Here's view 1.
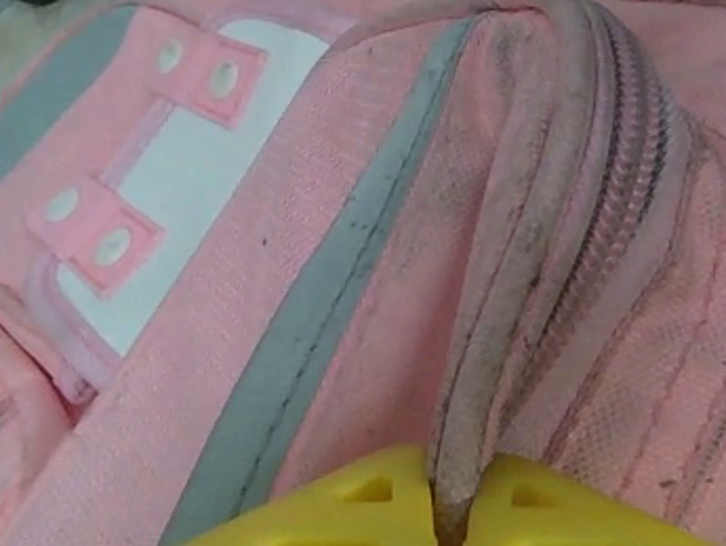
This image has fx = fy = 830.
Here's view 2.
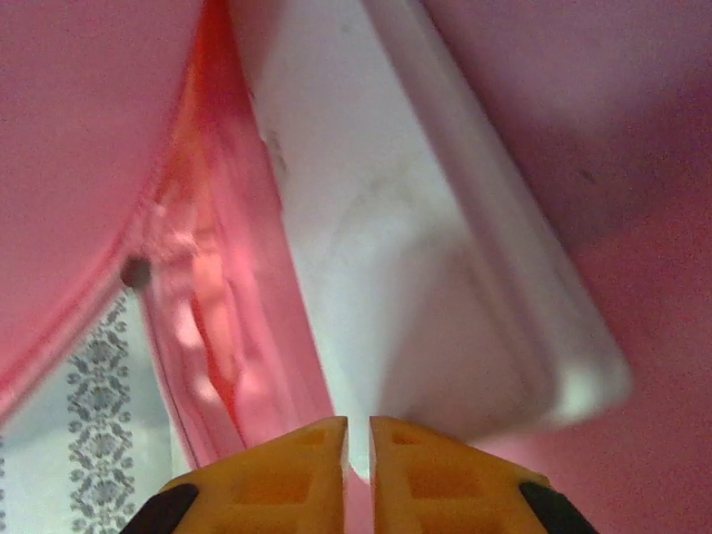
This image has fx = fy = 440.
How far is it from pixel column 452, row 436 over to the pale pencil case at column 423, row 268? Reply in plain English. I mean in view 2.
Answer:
It's about 33 mm.
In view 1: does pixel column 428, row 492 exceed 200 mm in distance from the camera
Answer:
No
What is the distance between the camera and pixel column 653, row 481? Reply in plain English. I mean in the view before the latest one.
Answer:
I'd estimate 90 mm.
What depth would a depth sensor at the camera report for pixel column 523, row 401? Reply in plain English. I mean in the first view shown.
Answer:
Somewhere near 89 mm.
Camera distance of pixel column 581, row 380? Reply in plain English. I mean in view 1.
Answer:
That's 93 mm.
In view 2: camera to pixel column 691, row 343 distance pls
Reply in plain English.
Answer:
Close to 73 mm.
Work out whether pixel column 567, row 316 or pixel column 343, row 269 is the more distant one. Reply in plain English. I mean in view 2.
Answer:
I think pixel column 343, row 269.
